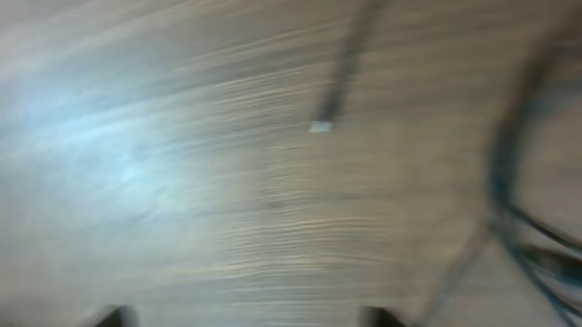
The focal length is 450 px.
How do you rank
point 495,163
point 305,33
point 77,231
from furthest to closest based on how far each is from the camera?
point 77,231
point 305,33
point 495,163

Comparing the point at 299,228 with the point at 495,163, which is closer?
the point at 495,163

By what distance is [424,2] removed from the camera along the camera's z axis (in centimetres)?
30.5

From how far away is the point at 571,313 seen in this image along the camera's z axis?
0.982 ft

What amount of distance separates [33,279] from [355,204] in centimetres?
30.7

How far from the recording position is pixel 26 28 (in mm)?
380

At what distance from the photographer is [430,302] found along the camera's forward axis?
0.319 metres

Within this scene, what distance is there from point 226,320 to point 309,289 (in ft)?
0.246

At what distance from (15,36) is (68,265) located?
213 mm

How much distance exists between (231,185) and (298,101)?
83 millimetres

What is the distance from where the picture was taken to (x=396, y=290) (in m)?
0.324

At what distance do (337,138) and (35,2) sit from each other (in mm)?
291

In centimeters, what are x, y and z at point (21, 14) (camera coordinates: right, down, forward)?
(-24.2, -13.4, 38.1)

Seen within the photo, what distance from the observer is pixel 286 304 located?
1.128 ft

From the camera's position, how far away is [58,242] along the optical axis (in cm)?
39.0

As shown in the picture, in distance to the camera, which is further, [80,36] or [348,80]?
[80,36]

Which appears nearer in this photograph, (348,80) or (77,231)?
(348,80)

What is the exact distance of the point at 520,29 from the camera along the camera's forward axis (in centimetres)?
29.4

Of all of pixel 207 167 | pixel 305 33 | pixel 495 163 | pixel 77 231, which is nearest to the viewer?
pixel 495 163

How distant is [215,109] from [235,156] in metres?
0.039

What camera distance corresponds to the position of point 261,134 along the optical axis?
0.338m

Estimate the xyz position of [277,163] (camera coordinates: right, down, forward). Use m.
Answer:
(-0.011, 0.000, 0.337)

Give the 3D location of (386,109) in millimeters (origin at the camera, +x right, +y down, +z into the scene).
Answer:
(65, -37, 316)
